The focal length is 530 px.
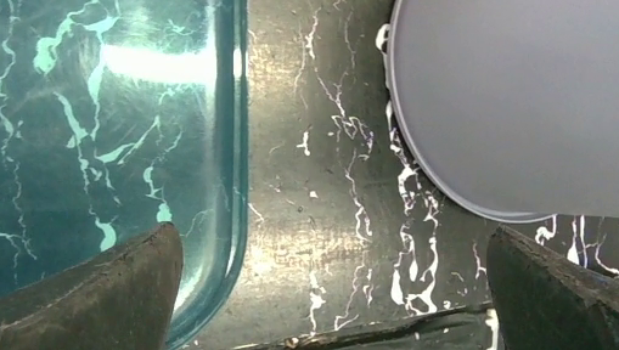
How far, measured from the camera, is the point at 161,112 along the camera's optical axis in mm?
322

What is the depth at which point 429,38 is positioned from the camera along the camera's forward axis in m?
0.34

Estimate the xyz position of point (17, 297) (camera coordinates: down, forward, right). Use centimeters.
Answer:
(2.2, 9.6, -5.2)

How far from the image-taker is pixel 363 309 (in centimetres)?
37.6

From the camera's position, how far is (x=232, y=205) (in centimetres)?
34.0

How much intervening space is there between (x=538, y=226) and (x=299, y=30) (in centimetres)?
25.7

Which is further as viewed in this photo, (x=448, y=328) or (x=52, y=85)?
(x=448, y=328)

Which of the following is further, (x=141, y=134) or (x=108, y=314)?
(x=141, y=134)

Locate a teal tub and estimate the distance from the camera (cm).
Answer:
[18,61], 29.4 cm

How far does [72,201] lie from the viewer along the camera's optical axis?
0.31 metres

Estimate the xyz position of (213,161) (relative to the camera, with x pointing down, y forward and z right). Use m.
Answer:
(-0.009, 0.333, -0.059)

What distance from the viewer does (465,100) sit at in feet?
1.04

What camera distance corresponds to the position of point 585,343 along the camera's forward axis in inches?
3.46

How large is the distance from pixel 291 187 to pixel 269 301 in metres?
0.08

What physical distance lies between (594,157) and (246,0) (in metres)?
0.23

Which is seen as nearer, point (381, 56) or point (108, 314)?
point (108, 314)

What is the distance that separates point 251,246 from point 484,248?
0.625 ft

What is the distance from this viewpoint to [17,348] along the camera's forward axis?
0.08 m
